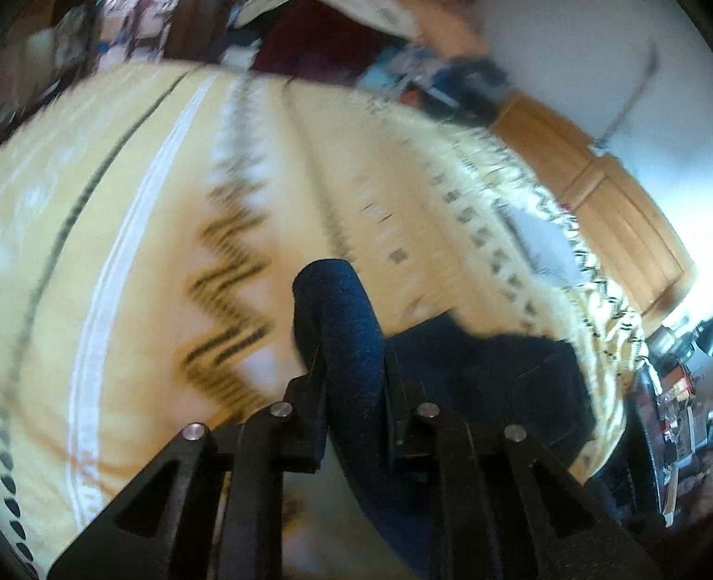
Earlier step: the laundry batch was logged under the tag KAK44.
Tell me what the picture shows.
A black gripper is holding a piece of dark blue cloth above a bed with a yellow patterned cover, with a wooden panel and assorted clutter in the background.
how far between point column 230, row 87 and the bed at pixel column 124, row 270
650 mm
distance camera point column 120, row 257
190 mm
what depth is the bed at pixel column 124, row 270 at
187 mm
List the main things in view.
Patterned bedding, dark blue cloth, gripper jaws, wooden panel, wall, background clutter
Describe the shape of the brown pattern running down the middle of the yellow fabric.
Zigzag
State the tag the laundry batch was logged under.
The laundry batch was logged under the tag KAK44.
